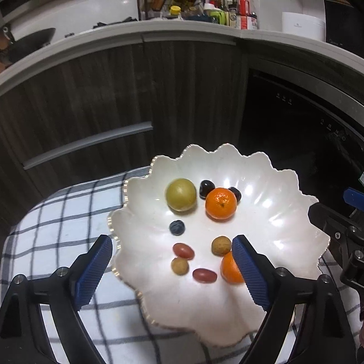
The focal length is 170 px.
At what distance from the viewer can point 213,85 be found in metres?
0.609

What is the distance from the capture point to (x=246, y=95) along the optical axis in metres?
0.629

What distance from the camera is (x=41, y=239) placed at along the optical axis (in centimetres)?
21.9

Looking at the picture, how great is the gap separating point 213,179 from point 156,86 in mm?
439

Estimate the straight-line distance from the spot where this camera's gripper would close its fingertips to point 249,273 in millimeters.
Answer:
67

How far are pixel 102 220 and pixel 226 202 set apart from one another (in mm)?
199

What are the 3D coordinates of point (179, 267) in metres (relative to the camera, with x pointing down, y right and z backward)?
(0.103, -0.002, -0.188)

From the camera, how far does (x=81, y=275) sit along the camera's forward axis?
0.062m

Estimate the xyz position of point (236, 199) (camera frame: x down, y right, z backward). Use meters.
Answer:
(0.027, 0.087, -0.264)

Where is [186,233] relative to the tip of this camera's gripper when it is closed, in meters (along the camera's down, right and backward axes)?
(0.033, 0.015, -0.115)

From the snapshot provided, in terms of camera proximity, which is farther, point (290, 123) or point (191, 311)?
point (290, 123)

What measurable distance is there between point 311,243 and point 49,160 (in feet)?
2.688

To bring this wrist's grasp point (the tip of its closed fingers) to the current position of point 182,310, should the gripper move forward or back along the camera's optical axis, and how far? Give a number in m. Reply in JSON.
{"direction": "forward", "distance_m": 0.020}

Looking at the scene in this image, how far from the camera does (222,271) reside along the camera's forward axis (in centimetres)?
18.2

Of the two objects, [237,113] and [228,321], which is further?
[237,113]

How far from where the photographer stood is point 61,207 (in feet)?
0.896

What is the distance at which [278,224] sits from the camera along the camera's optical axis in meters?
0.235

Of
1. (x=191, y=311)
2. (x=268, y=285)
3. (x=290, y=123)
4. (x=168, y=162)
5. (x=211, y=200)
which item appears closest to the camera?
(x=268, y=285)

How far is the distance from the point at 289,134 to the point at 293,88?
165 millimetres

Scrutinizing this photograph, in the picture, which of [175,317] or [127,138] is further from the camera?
[127,138]

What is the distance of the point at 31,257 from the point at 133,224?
21.2cm

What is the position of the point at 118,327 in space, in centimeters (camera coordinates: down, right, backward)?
(18.0, -7.7, -14.5)

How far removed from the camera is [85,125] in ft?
1.741

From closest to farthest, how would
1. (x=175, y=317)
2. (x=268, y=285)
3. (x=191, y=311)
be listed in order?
(x=268, y=285), (x=175, y=317), (x=191, y=311)

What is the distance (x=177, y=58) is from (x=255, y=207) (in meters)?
0.539

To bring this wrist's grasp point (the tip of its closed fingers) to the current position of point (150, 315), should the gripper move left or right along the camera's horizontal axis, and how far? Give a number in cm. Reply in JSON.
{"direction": "left", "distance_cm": 1.7}

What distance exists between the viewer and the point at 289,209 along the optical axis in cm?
22.9
